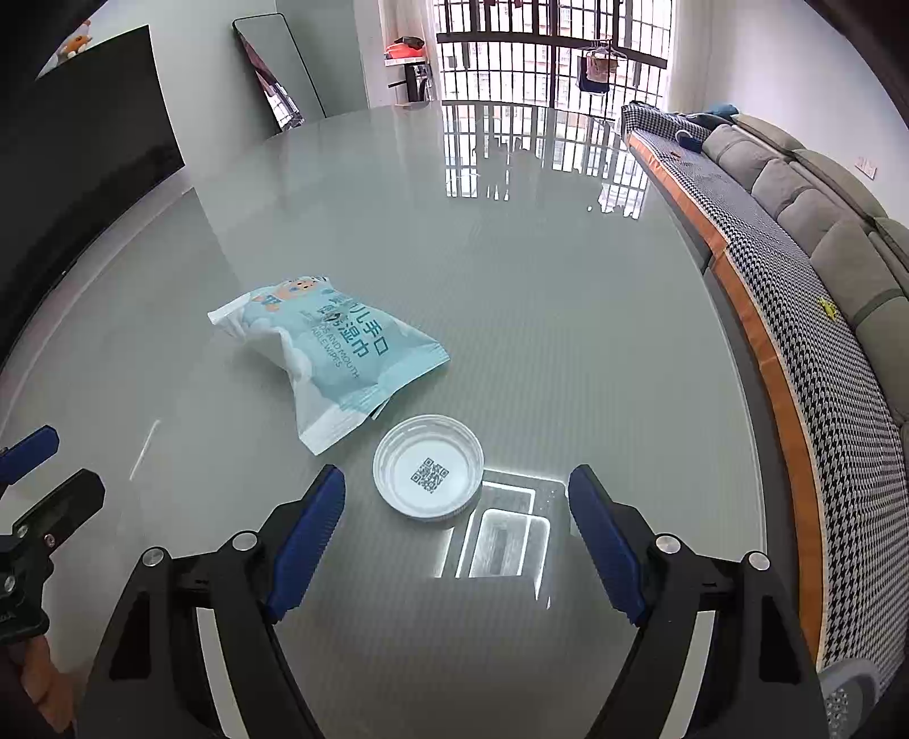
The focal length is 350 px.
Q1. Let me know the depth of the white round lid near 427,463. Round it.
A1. 0.12 meters

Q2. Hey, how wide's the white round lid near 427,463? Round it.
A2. 0.04 meters

